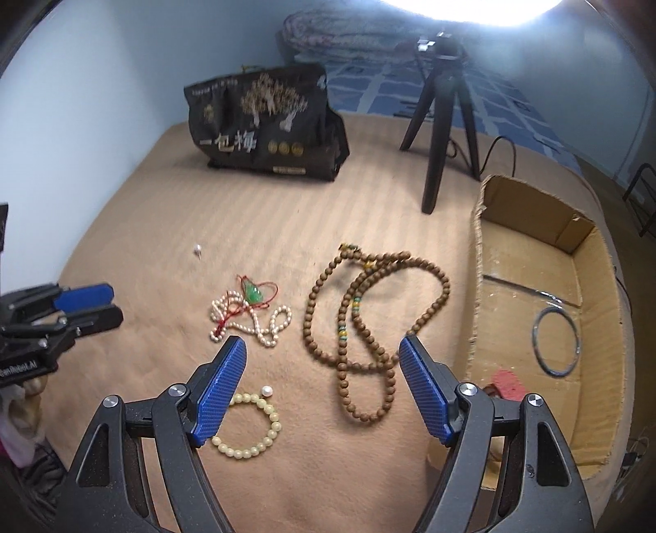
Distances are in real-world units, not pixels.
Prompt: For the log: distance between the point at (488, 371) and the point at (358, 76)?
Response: About 801 millimeters.

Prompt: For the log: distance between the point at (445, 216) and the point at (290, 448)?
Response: About 274 millimeters.

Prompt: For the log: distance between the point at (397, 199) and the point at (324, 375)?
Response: About 206 millimeters.

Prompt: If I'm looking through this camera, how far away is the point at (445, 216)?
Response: About 255 millimeters.

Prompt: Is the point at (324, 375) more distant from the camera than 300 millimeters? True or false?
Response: False.

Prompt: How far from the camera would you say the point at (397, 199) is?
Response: About 275 millimeters.

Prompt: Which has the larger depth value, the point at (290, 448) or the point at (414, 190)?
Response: The point at (414, 190).

